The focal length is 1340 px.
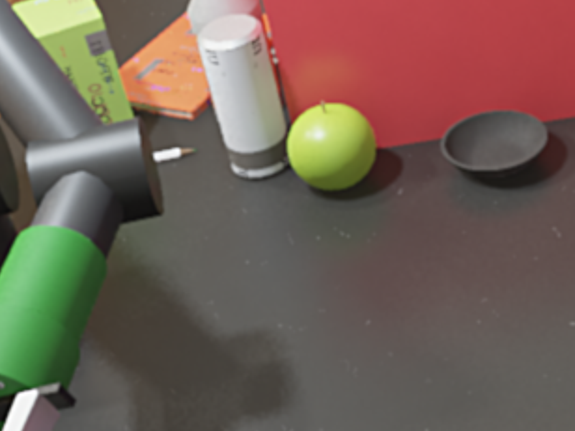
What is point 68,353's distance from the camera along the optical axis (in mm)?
779

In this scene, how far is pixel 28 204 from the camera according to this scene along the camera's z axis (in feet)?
3.91

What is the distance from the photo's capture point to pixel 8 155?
97.3 centimetres

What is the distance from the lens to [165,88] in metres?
1.29

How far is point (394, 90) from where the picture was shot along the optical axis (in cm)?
112.0

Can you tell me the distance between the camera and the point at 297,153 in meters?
1.09

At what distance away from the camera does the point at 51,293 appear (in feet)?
2.60

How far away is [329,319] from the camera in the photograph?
38.74 inches
